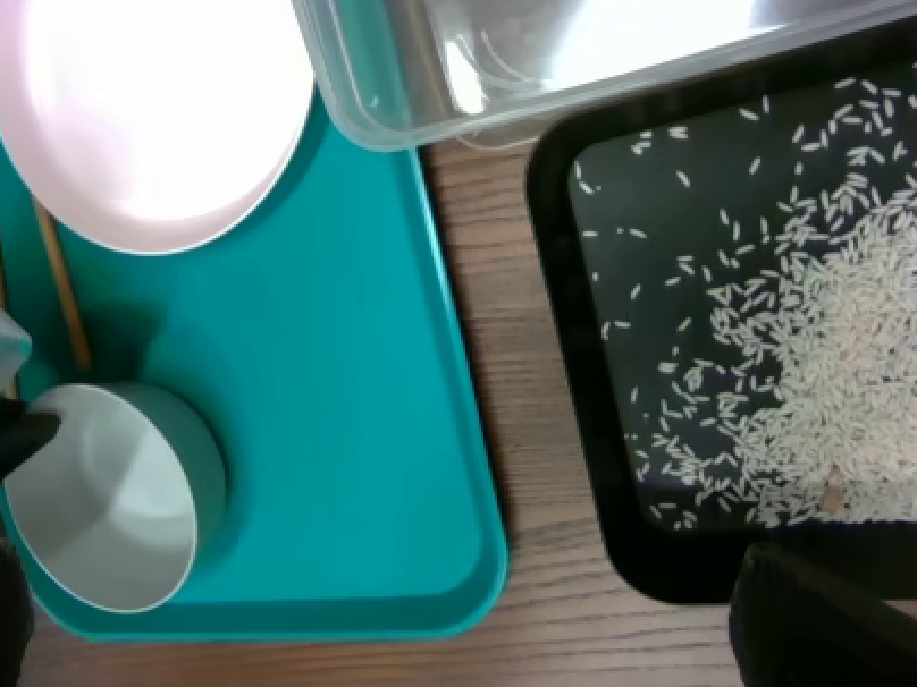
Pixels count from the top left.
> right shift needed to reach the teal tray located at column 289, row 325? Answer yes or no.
no
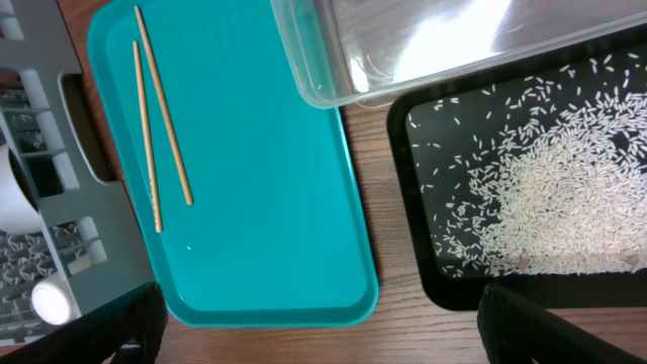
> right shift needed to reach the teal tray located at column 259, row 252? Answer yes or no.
no
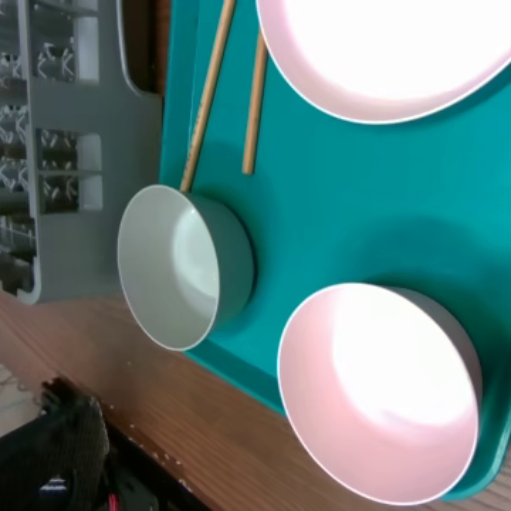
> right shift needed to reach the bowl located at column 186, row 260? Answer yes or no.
no
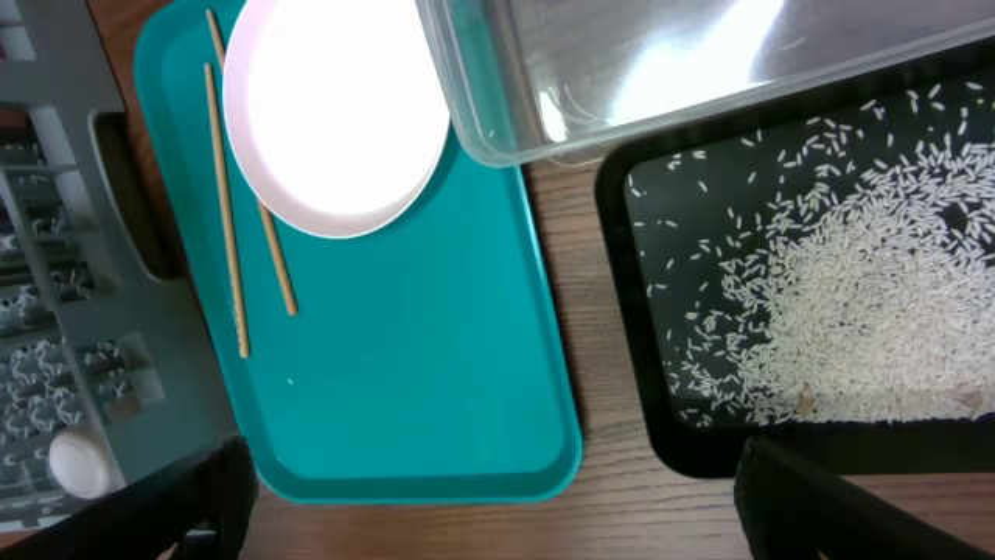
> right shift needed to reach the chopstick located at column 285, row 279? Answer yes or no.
no
